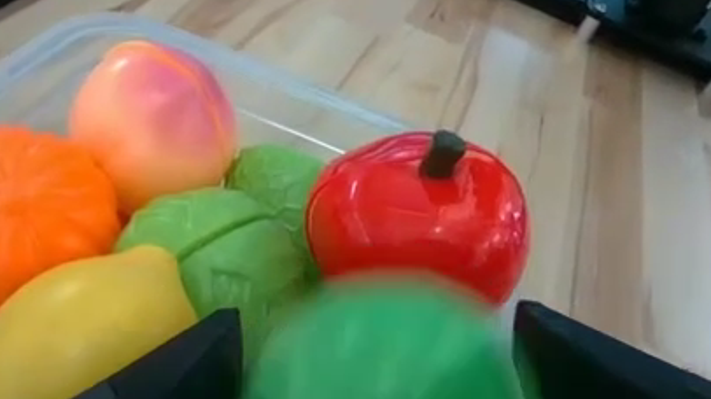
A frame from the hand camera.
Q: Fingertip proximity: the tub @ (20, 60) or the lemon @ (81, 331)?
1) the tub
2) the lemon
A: 2
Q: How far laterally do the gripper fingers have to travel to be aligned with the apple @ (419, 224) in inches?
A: 0.5 inches to the right
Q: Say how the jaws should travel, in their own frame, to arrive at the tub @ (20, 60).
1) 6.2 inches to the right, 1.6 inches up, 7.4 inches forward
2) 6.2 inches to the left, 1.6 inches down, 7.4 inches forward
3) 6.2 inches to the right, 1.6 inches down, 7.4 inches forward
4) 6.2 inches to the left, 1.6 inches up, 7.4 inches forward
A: 4
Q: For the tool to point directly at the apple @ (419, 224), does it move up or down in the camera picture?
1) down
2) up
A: 2
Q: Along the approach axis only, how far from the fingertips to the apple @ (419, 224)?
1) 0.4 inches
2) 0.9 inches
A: 2
